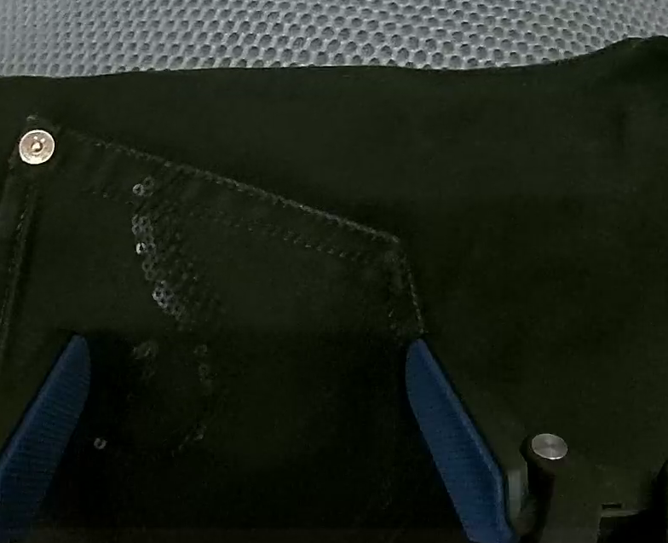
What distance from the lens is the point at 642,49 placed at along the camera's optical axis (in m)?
0.14

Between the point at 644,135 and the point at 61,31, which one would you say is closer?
the point at 644,135

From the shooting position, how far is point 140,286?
0.390ft

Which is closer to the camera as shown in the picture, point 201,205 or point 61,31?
point 201,205

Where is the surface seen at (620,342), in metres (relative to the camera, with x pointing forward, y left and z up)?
(0.119, -0.073, -0.020)

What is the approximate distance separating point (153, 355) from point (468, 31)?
13.9 centimetres

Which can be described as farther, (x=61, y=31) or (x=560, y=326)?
(x=61, y=31)

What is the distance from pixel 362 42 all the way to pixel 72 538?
6.62 inches

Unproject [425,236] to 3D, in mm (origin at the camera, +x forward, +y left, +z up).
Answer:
(127, -22, 8)

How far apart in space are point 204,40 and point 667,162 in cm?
15.5

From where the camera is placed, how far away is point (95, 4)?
0.17 m

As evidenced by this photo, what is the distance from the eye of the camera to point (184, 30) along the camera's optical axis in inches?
6.50

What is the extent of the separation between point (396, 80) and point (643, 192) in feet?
0.26

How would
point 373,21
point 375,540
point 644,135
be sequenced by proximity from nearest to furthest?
point 375,540 < point 644,135 < point 373,21

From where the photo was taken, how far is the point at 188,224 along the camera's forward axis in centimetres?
12.3

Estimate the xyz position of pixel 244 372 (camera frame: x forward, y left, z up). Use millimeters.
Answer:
(119, 20, -23)

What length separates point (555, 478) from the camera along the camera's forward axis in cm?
7.5

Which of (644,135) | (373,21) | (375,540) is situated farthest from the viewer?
(373,21)

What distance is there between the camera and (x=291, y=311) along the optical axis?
0.12 meters

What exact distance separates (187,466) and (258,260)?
0.05 meters

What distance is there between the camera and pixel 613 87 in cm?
13.8

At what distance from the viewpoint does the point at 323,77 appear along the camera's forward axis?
0.14 m

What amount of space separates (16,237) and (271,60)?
0.318ft
